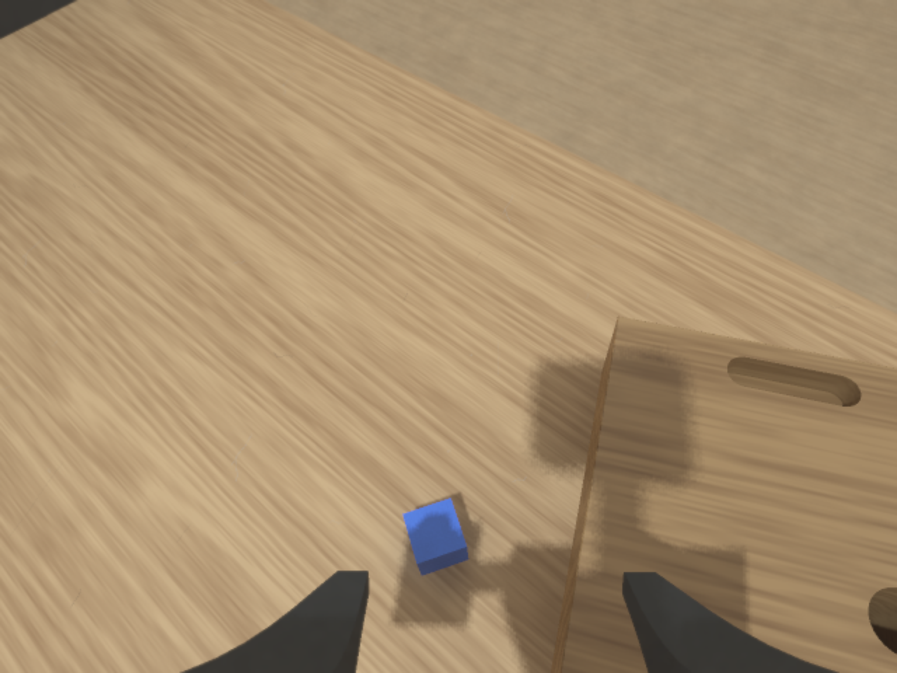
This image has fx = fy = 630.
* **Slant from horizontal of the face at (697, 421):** 0°
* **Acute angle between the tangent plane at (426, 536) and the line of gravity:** 90°
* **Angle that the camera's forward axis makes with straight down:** 33°
